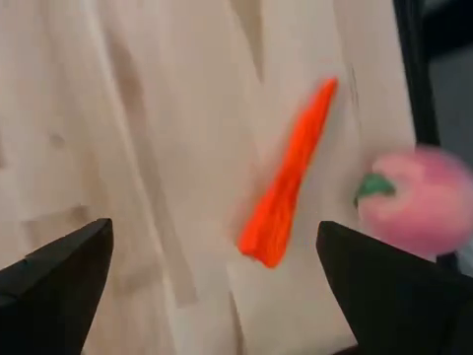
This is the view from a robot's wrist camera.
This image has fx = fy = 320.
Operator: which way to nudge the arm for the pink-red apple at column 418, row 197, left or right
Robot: right
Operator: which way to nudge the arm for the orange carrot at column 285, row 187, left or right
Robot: right
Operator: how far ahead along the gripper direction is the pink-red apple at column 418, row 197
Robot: 0.107 meters
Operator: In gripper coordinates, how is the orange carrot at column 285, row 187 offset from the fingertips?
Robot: right: 0.061 meters / down: 0.035 meters / forward: 0.135 meters
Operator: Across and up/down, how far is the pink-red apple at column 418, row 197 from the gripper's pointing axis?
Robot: right: 0.147 meters / down: 0.032 meters
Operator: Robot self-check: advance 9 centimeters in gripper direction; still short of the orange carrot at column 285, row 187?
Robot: yep
